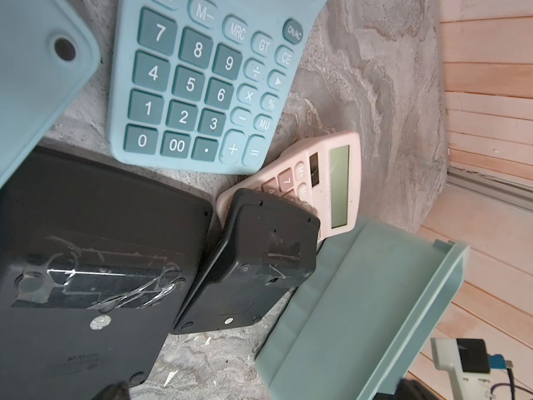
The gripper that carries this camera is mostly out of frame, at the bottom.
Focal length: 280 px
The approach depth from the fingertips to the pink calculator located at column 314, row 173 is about 19.1 cm.
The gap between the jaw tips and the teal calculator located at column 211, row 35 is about 16.3 cm.
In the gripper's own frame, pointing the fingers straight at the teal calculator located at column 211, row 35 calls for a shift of 2.7 cm to the left and 10.8 cm up.
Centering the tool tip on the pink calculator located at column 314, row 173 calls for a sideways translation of 4.9 cm to the right.
